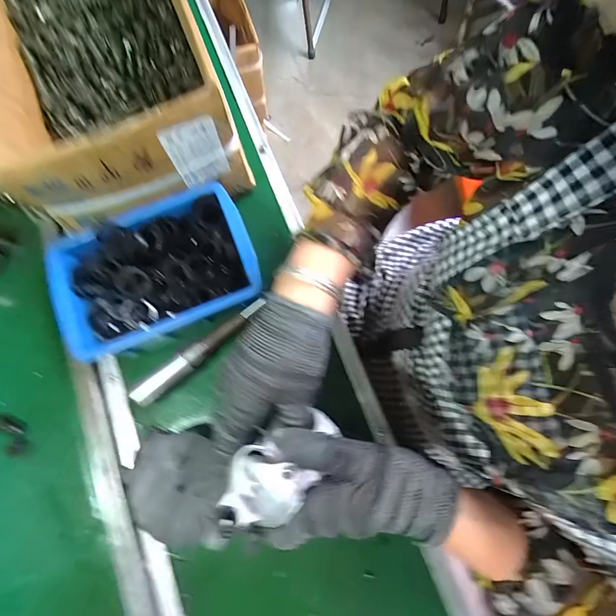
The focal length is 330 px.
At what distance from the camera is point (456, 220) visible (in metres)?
0.48

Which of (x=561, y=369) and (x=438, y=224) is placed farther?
(x=438, y=224)

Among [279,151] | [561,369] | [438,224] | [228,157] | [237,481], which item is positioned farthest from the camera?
[279,151]

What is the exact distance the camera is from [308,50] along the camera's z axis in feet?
4.33

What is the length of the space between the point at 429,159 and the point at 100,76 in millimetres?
432

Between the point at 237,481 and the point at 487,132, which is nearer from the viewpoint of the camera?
the point at 487,132

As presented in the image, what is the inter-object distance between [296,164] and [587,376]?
1314 mm

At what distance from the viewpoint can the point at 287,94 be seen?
1170 mm

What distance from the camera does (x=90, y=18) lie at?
0.42 m

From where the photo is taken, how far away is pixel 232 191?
41.2cm

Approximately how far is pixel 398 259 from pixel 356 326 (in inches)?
4.73

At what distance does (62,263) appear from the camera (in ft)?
1.21

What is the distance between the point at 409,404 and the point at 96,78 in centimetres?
56.9

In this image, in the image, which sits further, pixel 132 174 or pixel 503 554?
pixel 132 174

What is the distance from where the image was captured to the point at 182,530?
12.67 inches

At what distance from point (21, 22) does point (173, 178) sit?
1.069 feet

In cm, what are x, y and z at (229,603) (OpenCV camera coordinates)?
(-8.2, 30.7, 34.7)

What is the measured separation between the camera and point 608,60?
0.16m

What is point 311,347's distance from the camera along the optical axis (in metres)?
0.24

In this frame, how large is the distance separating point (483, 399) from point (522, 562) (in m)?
0.10

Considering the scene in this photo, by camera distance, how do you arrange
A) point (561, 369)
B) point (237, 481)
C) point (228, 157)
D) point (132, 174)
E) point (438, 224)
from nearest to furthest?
1. point (561, 369)
2. point (237, 481)
3. point (132, 174)
4. point (228, 157)
5. point (438, 224)

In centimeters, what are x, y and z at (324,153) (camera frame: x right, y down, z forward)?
(6.4, -59.3, 128.3)

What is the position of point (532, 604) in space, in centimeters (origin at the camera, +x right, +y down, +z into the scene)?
(14.3, 18.9, 21.3)
